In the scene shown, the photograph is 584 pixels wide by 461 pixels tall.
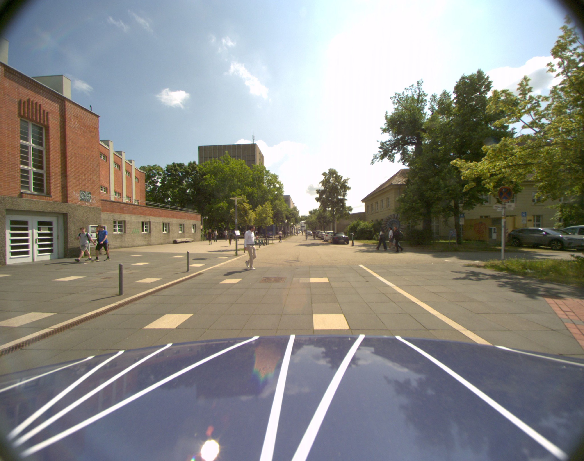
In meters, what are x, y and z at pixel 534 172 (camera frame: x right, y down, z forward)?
(6.94, -1.72, 5.90)

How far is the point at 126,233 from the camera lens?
727 inches

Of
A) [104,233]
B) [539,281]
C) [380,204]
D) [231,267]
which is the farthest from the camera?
[380,204]

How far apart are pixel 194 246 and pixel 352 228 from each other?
21.5 m

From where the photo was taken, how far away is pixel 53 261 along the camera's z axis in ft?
36.1

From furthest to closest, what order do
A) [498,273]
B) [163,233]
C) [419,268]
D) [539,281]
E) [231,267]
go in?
[163,233]
[231,267]
[419,268]
[498,273]
[539,281]

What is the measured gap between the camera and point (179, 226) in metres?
26.2

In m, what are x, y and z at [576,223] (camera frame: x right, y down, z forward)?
(25.53, -0.85, 18.48)

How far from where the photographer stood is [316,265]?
32.1 feet

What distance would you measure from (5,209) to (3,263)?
7.90ft

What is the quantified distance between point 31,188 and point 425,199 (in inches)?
1012

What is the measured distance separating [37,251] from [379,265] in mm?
17087

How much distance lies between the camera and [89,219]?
1256cm

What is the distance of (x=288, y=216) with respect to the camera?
154ft

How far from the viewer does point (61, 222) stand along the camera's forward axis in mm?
11375

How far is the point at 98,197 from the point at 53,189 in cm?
222

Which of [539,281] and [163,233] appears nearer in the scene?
[539,281]

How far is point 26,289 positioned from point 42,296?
141cm

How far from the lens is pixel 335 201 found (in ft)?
82.9

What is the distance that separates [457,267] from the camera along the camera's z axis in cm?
866

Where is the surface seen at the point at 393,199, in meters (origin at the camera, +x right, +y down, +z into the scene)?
(14.33, -4.67, 29.30)

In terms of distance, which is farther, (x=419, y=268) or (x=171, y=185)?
(x=171, y=185)
